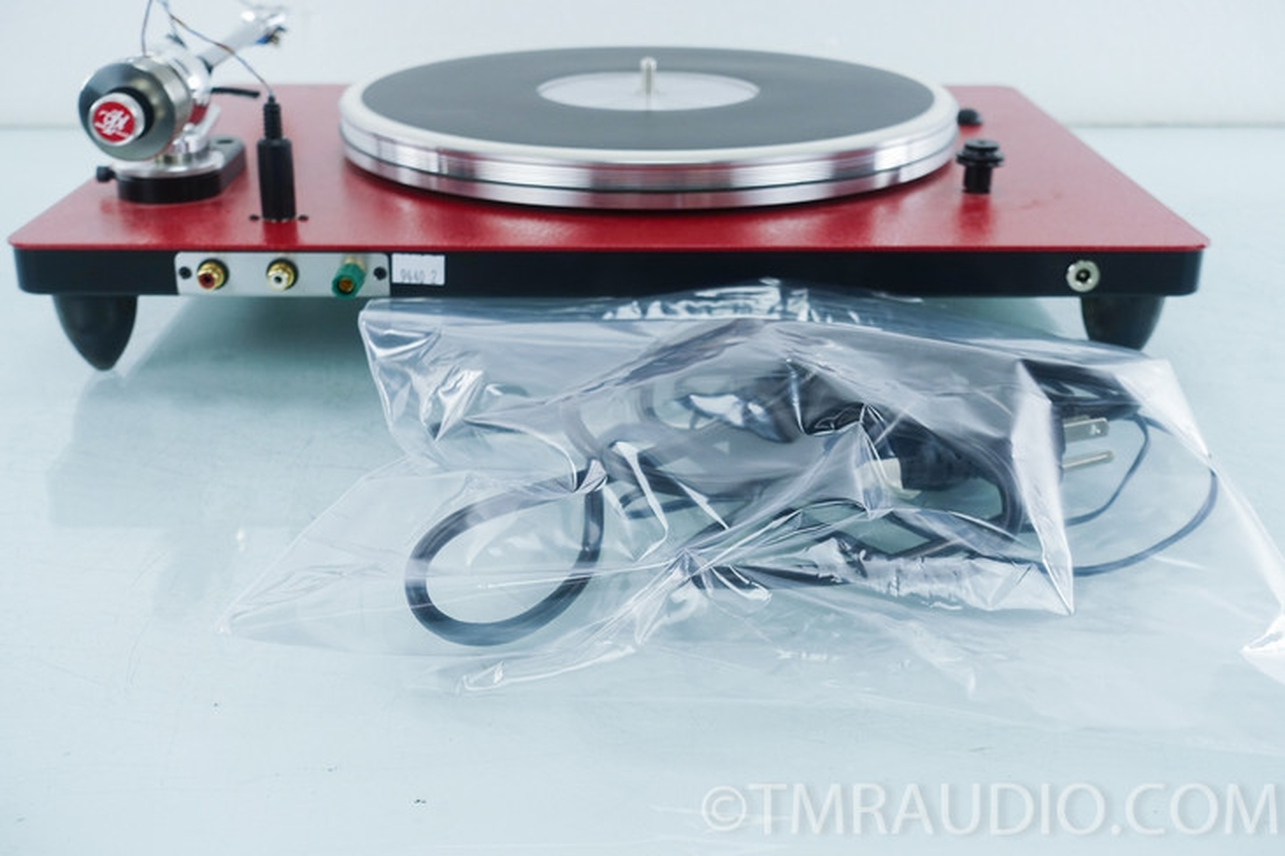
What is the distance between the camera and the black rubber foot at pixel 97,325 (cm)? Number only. 84.7
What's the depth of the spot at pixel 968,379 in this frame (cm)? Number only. 70.9
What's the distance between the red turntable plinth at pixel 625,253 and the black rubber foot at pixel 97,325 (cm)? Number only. 20.3
